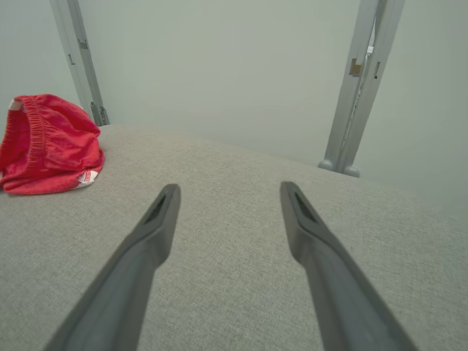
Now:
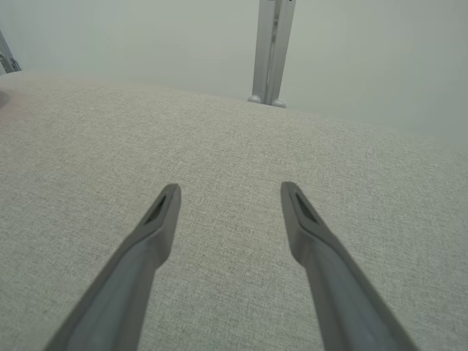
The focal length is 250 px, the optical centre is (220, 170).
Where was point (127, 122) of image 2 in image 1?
[231, 188]
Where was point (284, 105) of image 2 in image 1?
[357, 173]
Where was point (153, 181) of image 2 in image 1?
[271, 259]
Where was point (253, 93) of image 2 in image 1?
[325, 158]
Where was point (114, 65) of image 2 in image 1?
[191, 119]
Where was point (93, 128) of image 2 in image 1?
[200, 191]
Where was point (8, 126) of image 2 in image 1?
[123, 179]
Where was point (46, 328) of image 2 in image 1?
out of view
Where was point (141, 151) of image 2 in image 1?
[251, 222]
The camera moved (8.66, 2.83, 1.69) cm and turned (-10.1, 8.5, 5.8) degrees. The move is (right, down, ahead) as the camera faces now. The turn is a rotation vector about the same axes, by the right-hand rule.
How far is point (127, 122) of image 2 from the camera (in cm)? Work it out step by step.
Match in image 1: (231, 188)
Lens distortion: small
With the camera's turn undone = (231, 188) rotated by (10.1, -8.5, -5.8) degrees = (193, 144)
Parallax in x = 193 − 127 = 66 px
Pixels from centre = 193 − 220 = -27 px
Depth = (focal length × move right − pixels from centre × move ahead) / parallax = (250 × 8.66 − (-27) × 1.69) / 66 = (2165 − (-45.63)) / 66 = 2210.63 / 66 = 33.5 cm
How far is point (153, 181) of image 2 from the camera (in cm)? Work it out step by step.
Match in image 1: (271, 259)
Lens distortion: small
With the camera's turn undone = (271, 259) rotated by (10.1, -8.5, -5.8) degrees = (238, 207)
Parallax in x = 238 − 153 = 85 px
Pixels from centre = 238 − 220 = 18 px
Depth = (focal length × move right − pixels from centre × move ahead) / parallax = (250 × 8.66 − 18 × 1.69) / 85 = (2165 − 30.42) / 85 = 2134.58 / 85 = 25.1 cm
